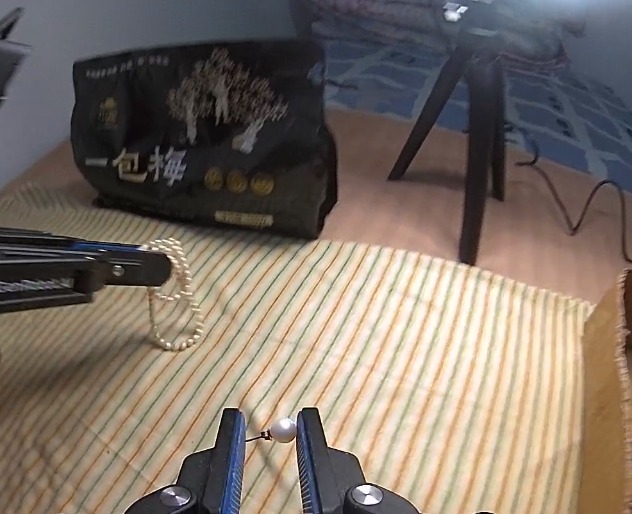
Point 491,34 and point 265,471: which one is nearer to the camera?
point 265,471
What is the Euclidean distance between point 207,114 and point 245,63? Answer in cm. Round it.
5
From where this photo was taken, how far away is point 72,260? Answer in cm. Round it.
12
Report the depth value at point 207,114. Answer in cm. Round it.
27
Between point 219,268 and point 265,471, how far is it? Answer in cm. Round it.
15
Please compare point 418,333 and point 219,268 and say which is nearer to the camera.
point 418,333
